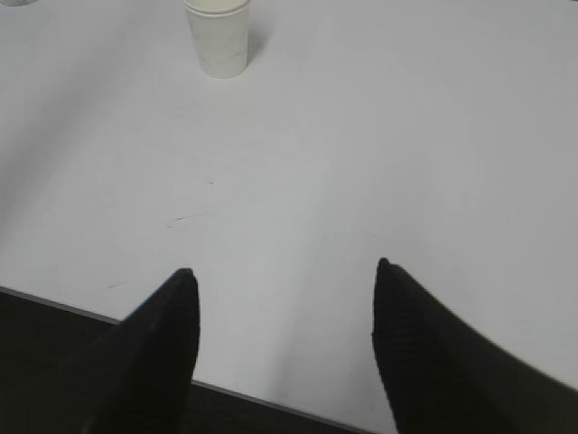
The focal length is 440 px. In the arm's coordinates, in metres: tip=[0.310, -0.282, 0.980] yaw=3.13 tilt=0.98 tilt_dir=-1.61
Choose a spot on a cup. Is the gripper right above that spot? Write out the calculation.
Cup: pixel (218, 34)
Going straight down, the gripper lands at: (265, 404)
Error right in the picture ≈ -0.053 m
Error up in the picture ≈ 0.328 m
Picture right, in the arm's axes = (cos(yaw), sin(yaw)) = (cos(3.13), sin(3.13)) = (-1.000, 0.012)
Picture up, in the arm's axes = (-sin(yaw), cos(yaw)) = (-0.012, -1.000)
Move = error right × picture right + error up × picture up = -0.053 × (-1.000, 0.012) + 0.328 × (-0.012, -1.000) = (0.049, -0.329) m
New position = tip + move = (0.310, -0.282) + (0.049, -0.329) = (0.359, -0.611) m
Distance to move = √(0.049² + (-0.329)²) = 0.333 m
Lined up (within 0.02 m)? 0.333 ≥ 0.02, so no
